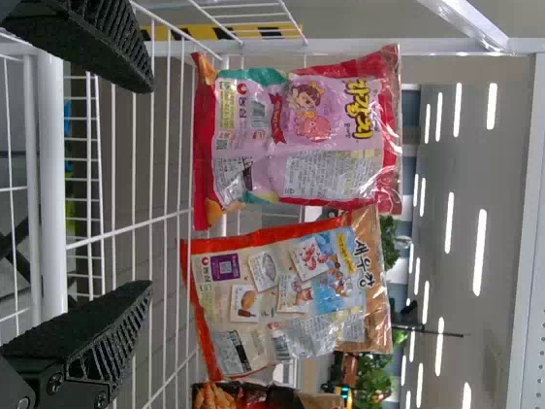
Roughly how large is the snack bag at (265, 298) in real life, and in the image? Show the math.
Real size ≈ 20.2 cm
Edge pixels: (196, 310), (384, 278)
Size in pixels = √((384 - 196)² + (310 - 278)²) = 191 px
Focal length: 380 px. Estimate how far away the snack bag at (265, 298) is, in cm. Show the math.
Distance from the camera = focal length · real size / size in pixels = 380 · 20.2 / 191 = 40.2 cm
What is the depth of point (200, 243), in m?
0.400
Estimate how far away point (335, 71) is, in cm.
39.2
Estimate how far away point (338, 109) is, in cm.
36.7
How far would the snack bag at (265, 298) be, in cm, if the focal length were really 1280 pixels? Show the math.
Distance from the camera = focal length · real size / size in pixels = 1280 · 20.2 / 191 = 135.4 cm
